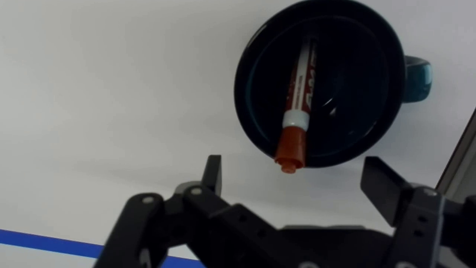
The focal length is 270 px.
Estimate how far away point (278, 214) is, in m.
0.314
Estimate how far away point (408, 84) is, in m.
0.176
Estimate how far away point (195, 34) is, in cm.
24.2
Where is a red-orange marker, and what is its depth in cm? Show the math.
Location: (297, 108)
Edges: (286, 105), (311, 107)
Span in pixels = √((311 − 286)² + (107 − 105)²) = 25 px
Real span ≈ 1.7 cm
Depth = focal length × real span ÷ span in pixels = 270 × 1.7 ÷ 25 = 18.4 cm
